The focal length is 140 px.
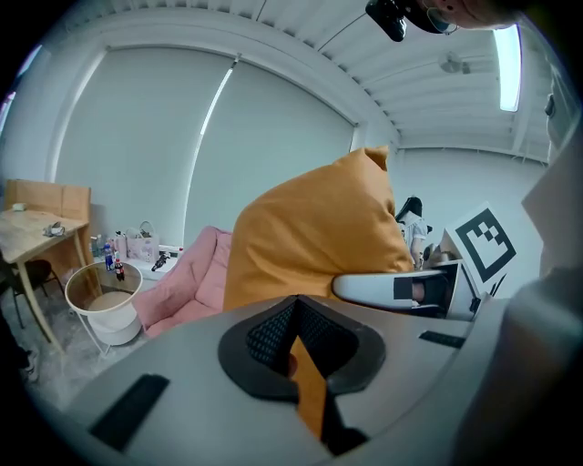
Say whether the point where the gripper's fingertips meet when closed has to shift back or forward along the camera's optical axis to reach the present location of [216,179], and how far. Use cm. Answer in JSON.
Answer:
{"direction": "forward", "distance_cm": 98.9}

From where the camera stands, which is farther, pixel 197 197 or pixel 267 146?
pixel 267 146

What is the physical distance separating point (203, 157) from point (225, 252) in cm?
85.0

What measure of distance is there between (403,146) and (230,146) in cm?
264.7

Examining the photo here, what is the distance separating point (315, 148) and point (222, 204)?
1202mm

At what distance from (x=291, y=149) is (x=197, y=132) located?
938 mm

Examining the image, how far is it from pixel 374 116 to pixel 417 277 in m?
2.389

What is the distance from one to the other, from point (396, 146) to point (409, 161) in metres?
0.361

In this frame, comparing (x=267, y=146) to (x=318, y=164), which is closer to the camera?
(x=267, y=146)

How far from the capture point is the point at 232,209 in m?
1.251

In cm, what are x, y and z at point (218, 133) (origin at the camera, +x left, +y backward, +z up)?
(65.8, -97.4, 86.5)

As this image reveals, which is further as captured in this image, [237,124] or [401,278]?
[237,124]

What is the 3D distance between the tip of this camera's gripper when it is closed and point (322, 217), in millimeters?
72

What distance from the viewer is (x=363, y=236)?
12.3 centimetres

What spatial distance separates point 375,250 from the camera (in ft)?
0.395

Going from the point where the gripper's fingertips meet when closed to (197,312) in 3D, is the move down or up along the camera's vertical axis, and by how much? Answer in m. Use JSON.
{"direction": "down", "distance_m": 0.429}

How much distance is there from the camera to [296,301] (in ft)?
0.320

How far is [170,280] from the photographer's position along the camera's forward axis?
1.965 ft

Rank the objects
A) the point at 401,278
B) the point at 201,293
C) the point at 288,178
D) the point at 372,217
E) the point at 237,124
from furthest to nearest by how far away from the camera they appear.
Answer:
the point at 288,178 > the point at 237,124 > the point at 201,293 > the point at 372,217 > the point at 401,278

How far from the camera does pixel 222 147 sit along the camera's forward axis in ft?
3.398

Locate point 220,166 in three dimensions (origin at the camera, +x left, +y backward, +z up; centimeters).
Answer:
(64.2, -108.1, 58.2)

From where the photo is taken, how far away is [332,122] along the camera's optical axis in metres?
1.443

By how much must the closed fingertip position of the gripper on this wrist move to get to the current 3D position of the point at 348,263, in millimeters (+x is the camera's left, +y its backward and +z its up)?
(-47, -17, 21)

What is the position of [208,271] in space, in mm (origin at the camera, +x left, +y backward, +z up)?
(584, -840, -284)

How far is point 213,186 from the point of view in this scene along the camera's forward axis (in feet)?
3.624

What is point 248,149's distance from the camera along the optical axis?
114.5 cm

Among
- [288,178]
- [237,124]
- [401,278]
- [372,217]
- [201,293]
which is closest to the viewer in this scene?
[401,278]
